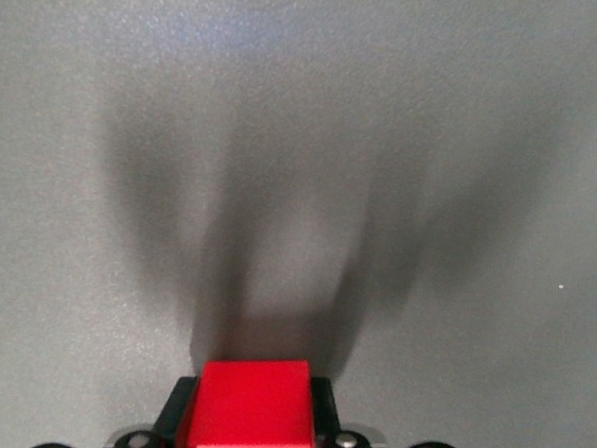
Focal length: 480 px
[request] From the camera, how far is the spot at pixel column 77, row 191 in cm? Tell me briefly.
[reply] Estimated at 13.5cm.
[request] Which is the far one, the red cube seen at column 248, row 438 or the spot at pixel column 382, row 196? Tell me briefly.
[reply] The spot at pixel column 382, row 196, I'd say.
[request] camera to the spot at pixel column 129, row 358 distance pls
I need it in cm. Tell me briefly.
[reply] The camera is 15.5cm from the spot at pixel column 129, row 358.
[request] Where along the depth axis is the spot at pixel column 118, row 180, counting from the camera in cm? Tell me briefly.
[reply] Somewhere near 13.6cm.
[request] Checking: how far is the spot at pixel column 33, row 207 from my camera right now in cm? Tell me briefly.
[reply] The spot at pixel column 33, row 207 sits about 13.6cm away.
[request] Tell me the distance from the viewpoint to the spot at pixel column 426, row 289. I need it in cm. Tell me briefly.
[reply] Depth: 15.6cm.
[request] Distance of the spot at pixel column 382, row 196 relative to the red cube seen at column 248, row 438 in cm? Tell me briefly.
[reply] About 7.9cm apart.
